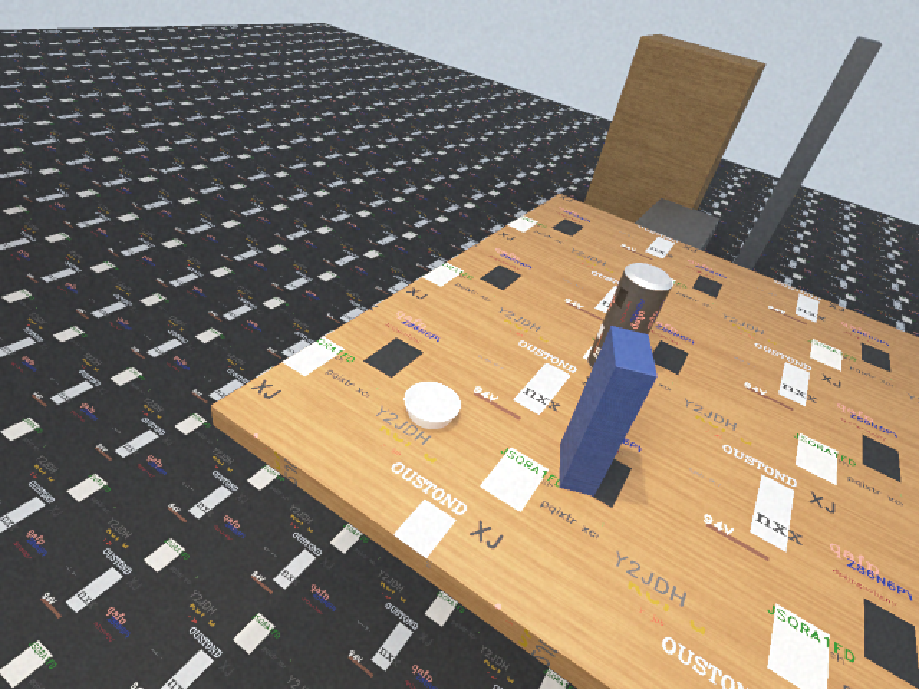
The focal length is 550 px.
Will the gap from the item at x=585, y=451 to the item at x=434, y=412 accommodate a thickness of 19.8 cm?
No
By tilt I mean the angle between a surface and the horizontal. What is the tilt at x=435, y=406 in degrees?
0
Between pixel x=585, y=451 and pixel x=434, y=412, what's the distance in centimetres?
15.5
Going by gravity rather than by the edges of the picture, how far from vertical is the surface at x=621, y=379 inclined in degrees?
0
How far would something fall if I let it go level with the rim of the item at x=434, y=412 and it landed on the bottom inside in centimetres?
1.3
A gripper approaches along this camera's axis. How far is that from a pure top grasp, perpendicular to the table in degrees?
53
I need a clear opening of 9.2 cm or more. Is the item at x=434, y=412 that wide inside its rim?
No
